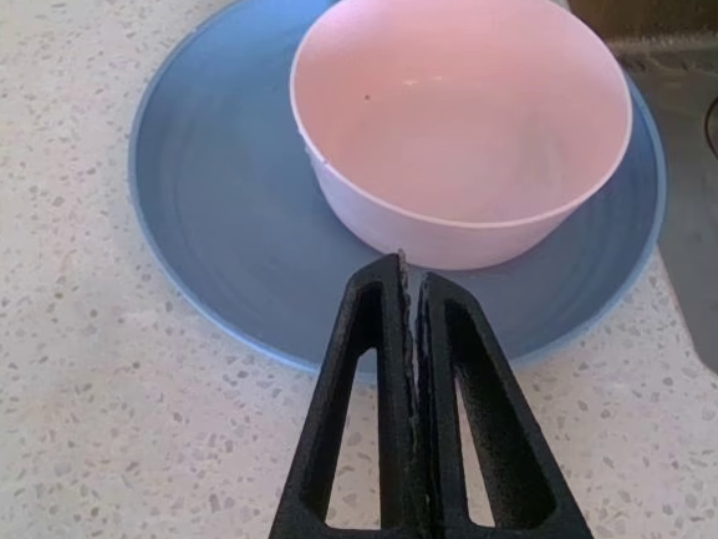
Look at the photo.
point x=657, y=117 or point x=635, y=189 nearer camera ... point x=635, y=189
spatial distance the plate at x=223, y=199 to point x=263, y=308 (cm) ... 5
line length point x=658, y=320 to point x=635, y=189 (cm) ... 5
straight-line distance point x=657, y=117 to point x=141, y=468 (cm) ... 54
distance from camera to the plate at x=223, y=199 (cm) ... 31
